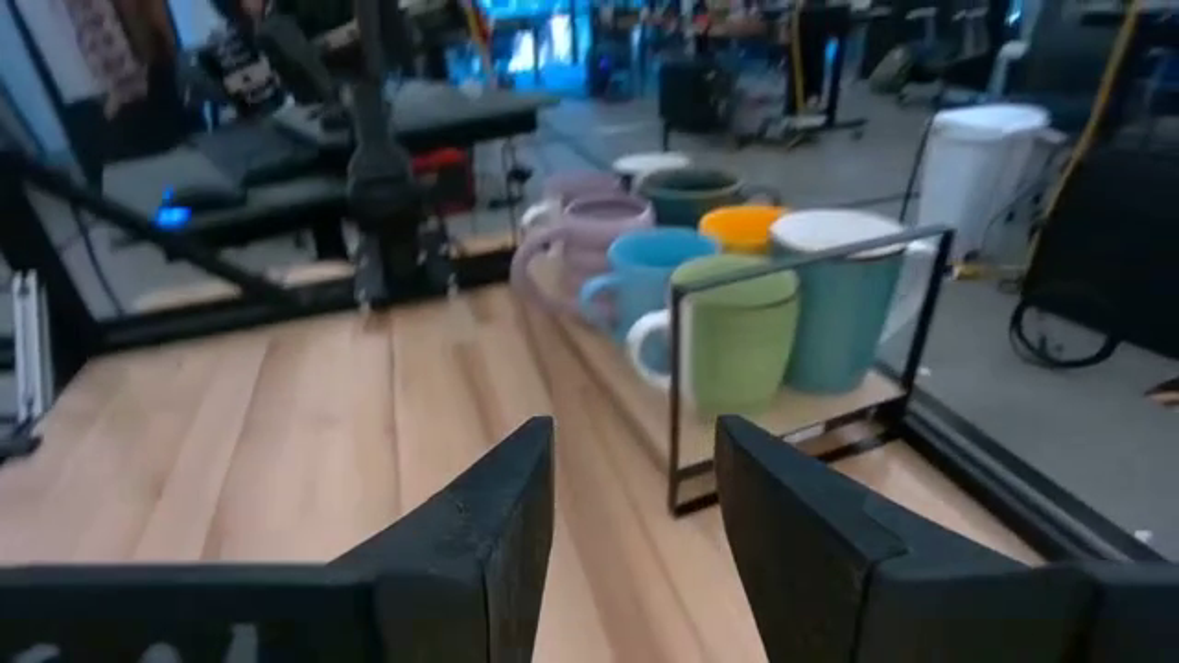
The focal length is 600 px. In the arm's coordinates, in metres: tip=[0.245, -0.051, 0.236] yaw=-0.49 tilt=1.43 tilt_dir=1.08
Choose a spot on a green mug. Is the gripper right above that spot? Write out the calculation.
Green mug: pixel (739, 319)
Going straight down, the gripper lands: below the picture
Error right in the picture: about 0.081 m
Error up in the picture: about 0.246 m
Picture right, in the arm's axes = (cos(yaw), sin(yaw)) = (cos(-0.49), sin(-0.49)) = (0.882, -0.471)
Picture up, in the arm's axes = (-sin(yaw), cos(yaw)) = (0.471, 0.882)
Move = error right * picture right + error up * picture up = 0.081 * (0.882, -0.471) + 0.246 * (0.471, 0.882) = (0.187, 0.179) m
Target = tip + move = (0.245, -0.051) + (0.187, 0.179) = (0.432, 0.128) m
Length of the move = sqrt(0.187^2 + 0.179^2) = 0.259 m
Lined up (within 0.02 m)? 0.259 >= 0.02, so no
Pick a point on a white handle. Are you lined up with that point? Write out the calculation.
White handle: pixel (653, 323)
Going straight down, the gripper lands: below the picture
Error right in the picture: about 0.029 m
Error up in the picture: about 0.271 m
Picture right, in the arm's axes = (cos(yaw), sin(yaw)) = (cos(-0.49), sin(-0.49)) = (0.882, -0.471)
Picture up, in the arm's axes = (-sin(yaw), cos(yaw)) = (0.471, 0.882)
Move = error right * picture right + error up * picture up = 0.029 * (0.882, -0.471) + 0.271 * (0.471, 0.882) = (0.153, 0.225) m
Target = tip + move = (0.245, -0.051) + (0.153, 0.225) = (0.398, 0.174) m
Length of the move = sqrt(0.153^2 + 0.225^2) = 0.272 m
Lined up (within 0.02 m)? 0.272 >= 0.02, so no
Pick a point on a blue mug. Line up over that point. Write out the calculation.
Blue mug: pixel (649, 251)
Going straight down, the gripper lands: below the picture
Error right in the picture: about 0.038 m
Error up in the picture: about 0.396 m
Picture right, in the arm's axes = (cos(yaw), sin(yaw)) = (cos(-0.49), sin(-0.49)) = (0.882, -0.471)
Picture up, in the arm's axes = (-sin(yaw), cos(yaw)) = (0.471, 0.882)
Move = error right * picture right + error up * picture up = 0.038 * (0.882, -0.471) + 0.396 * (0.471, 0.882) = (0.220, 0.331) m
Target = tip + move = (0.245, -0.051) + (0.220, 0.331) = (0.465, 0.280) m
Length of the move = sqrt(0.220^2 + 0.331^2) = 0.397 m
Lined up to begin with (within 0.02 m)? 0.397 >= 0.02, so no
